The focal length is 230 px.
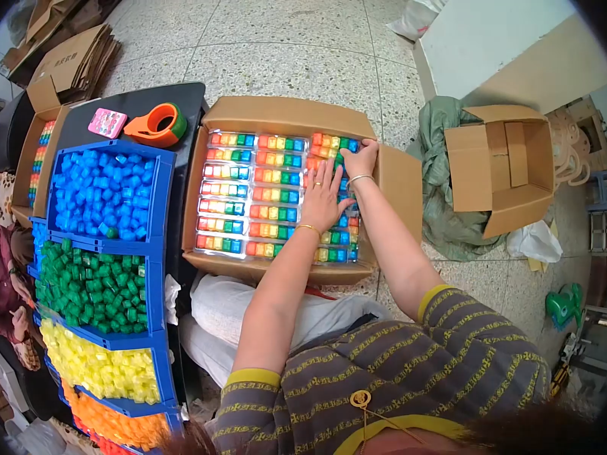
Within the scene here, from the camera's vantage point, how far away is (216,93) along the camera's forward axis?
875 mm

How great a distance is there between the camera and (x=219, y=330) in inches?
16.04

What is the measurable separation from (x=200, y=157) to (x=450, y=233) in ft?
3.173

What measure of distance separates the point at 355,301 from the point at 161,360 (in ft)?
1.501

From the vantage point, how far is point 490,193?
1.979ft

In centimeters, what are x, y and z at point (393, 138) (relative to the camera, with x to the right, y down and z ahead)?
(42.3, -41.4, 97.8)

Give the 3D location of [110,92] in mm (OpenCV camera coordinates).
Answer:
(-1020, -734, 753)

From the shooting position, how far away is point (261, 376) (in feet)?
0.763

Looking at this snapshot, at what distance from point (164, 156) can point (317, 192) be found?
340mm

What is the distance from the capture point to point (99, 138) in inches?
15.79

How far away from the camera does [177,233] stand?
45.4 cm

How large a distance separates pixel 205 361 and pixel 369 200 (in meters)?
0.541

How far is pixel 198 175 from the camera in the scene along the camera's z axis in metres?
0.490

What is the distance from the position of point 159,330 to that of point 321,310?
35.0 cm

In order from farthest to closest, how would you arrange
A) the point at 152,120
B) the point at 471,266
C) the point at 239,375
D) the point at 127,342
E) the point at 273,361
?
the point at 471,266
the point at 152,120
the point at 127,342
the point at 273,361
the point at 239,375

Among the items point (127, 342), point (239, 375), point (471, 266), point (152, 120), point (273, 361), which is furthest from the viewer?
point (471, 266)

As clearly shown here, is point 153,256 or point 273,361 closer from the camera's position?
point 273,361

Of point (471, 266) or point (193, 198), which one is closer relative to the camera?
point (193, 198)

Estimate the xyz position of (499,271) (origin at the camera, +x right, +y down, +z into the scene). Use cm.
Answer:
(114.2, 25.1, 97.3)

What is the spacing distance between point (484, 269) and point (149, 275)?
143.3 cm

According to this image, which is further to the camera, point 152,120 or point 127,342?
point 152,120

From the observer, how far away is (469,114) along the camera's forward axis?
69.4cm

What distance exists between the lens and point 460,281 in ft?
3.180
